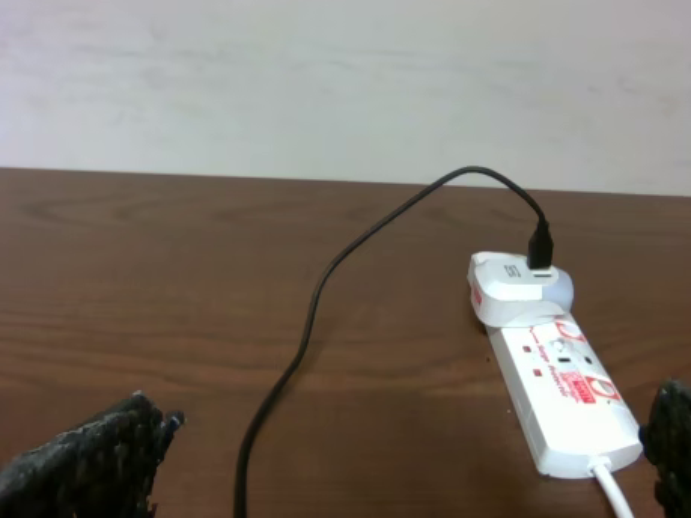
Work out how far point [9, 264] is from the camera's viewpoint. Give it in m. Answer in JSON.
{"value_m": 0.453}
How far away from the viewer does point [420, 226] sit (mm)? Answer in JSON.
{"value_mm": 526}
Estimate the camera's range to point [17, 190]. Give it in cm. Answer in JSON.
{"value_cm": 58.3}
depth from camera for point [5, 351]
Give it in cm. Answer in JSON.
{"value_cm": 35.9}
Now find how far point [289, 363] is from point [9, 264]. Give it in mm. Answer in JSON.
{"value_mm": 284}
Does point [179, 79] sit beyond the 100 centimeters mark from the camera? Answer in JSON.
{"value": false}
